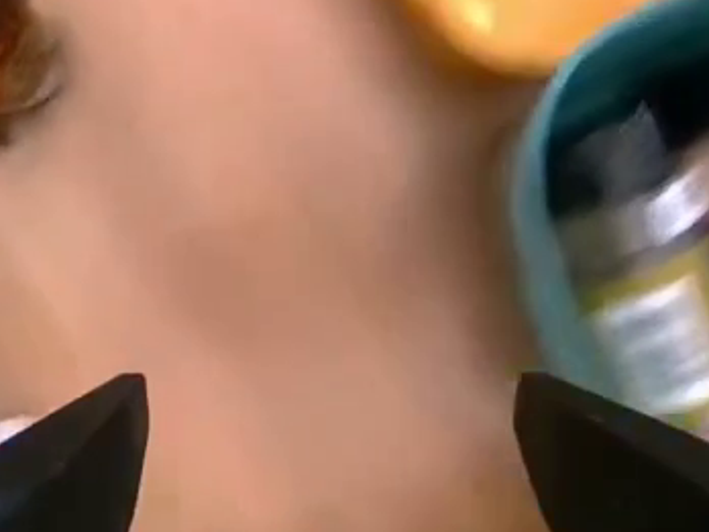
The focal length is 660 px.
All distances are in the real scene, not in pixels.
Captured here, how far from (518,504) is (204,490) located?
0.116 metres

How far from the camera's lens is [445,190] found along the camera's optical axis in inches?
9.13

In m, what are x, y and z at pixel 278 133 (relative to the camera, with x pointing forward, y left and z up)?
(0.225, 0.027, 0.045)

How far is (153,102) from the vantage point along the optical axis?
220mm

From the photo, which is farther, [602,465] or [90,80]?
[90,80]

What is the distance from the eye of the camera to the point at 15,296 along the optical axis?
0.730 ft

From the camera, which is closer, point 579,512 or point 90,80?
point 579,512

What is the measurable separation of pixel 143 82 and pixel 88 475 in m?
0.173

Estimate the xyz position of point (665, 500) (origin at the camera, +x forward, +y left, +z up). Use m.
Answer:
(0.076, -0.034, -0.026)

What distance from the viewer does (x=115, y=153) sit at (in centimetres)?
22.0

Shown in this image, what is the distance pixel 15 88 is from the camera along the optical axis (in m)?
0.192

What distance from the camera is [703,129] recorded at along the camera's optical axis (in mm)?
194

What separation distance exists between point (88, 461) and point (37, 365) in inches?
6.83

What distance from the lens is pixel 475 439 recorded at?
0.244 metres

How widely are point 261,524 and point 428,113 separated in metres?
0.159

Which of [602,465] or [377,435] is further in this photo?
[377,435]

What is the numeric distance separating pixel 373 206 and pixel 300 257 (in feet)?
0.101

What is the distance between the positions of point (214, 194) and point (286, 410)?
81 millimetres

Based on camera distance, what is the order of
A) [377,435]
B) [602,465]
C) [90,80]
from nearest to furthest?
[602,465], [90,80], [377,435]

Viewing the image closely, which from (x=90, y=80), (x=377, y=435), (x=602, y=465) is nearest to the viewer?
(x=602, y=465)

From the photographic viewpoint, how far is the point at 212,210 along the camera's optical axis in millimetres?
225

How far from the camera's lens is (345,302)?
23.4 centimetres

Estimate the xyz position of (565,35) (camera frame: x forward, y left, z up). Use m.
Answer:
(0.219, -0.065, 0.072)
